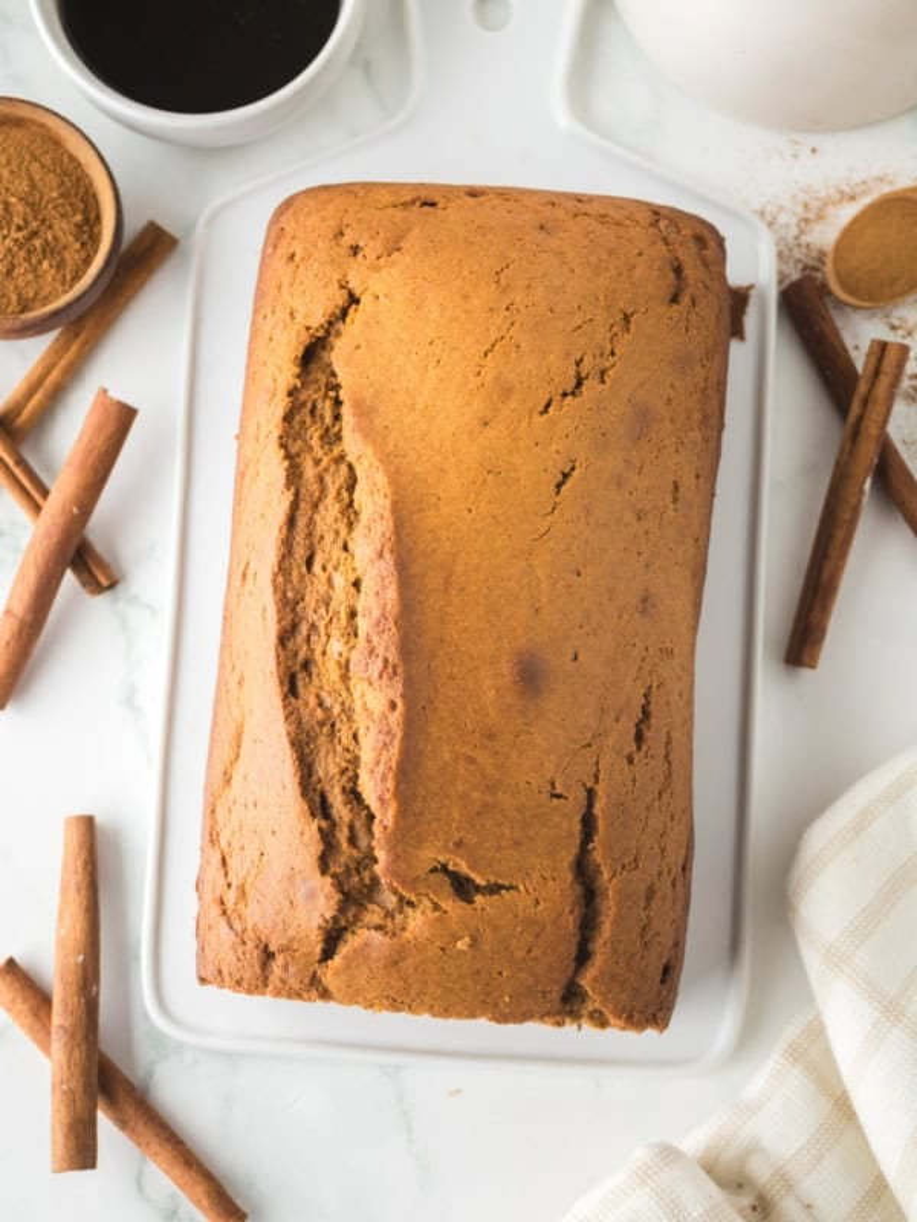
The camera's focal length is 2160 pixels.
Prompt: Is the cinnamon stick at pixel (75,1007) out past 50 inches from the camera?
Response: Nope

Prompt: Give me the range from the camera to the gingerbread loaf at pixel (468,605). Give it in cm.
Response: 51

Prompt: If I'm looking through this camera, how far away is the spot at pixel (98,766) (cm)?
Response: 60

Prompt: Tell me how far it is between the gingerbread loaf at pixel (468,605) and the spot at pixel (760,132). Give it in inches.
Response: 7

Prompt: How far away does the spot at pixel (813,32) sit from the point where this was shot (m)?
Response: 0.56

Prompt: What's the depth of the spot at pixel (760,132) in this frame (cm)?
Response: 61

